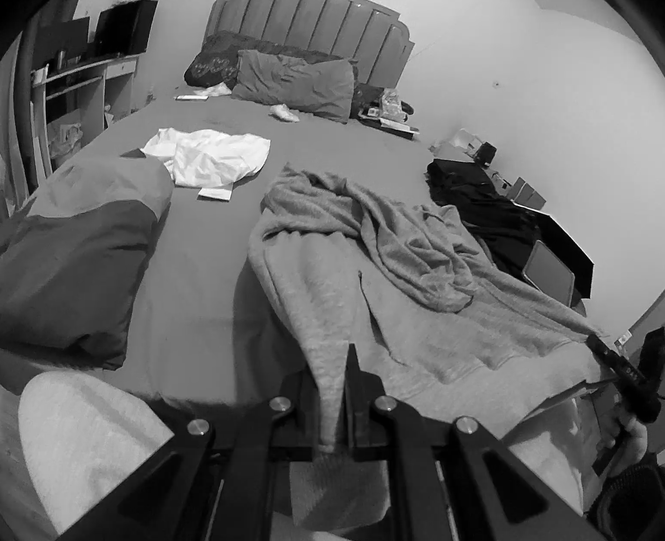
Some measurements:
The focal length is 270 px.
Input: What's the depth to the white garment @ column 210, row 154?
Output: ~47.6 cm
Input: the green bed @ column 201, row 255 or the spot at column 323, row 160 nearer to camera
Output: the green bed @ column 201, row 255
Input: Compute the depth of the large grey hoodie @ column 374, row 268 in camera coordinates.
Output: ~20.9 cm
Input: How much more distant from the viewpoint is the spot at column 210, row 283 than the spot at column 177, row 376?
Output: ~8.9 cm
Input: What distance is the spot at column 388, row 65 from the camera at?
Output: ~151.0 cm
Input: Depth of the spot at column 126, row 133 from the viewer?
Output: ~55.2 cm
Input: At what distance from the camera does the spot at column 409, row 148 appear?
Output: ~121.3 cm
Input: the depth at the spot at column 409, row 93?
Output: ~176.6 cm
